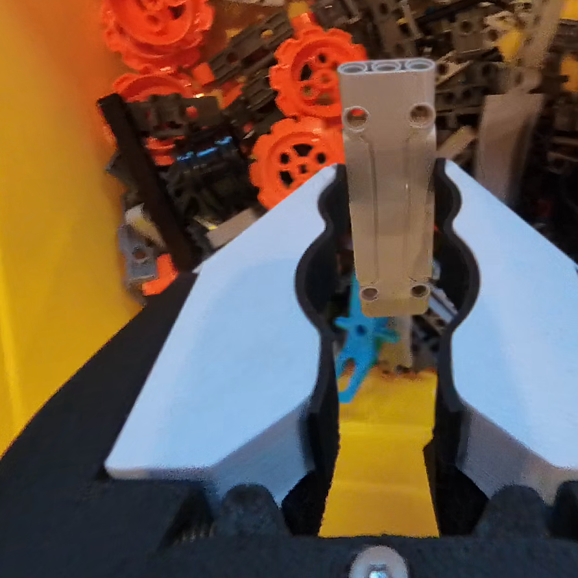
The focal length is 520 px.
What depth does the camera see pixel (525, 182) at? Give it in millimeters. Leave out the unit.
182

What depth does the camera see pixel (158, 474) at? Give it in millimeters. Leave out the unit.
72

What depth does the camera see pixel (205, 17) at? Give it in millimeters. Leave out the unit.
191

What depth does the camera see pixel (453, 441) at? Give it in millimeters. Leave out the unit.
73

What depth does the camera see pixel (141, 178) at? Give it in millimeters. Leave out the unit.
210

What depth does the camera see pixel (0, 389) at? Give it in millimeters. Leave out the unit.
196

